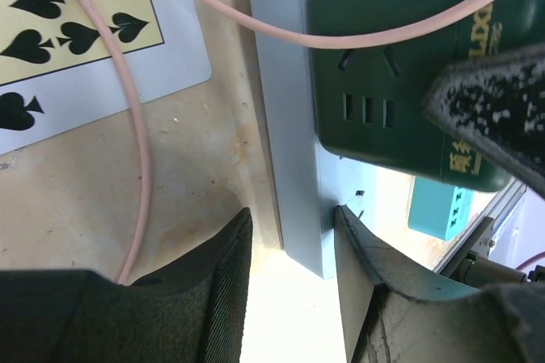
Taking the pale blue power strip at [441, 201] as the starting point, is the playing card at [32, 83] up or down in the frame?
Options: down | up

up

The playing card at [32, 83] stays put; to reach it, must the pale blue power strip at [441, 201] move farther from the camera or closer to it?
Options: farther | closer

closer

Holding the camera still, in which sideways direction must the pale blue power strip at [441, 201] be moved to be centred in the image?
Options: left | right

left

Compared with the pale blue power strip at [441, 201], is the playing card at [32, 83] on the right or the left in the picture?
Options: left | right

left

